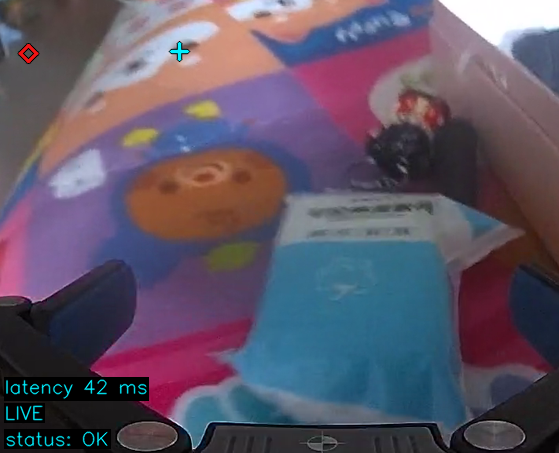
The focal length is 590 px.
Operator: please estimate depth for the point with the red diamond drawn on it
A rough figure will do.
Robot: About 2519 mm.
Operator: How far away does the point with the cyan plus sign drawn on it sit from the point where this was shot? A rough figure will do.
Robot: About 458 mm.
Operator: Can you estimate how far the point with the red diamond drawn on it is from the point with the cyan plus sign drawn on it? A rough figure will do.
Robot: About 2429 mm.
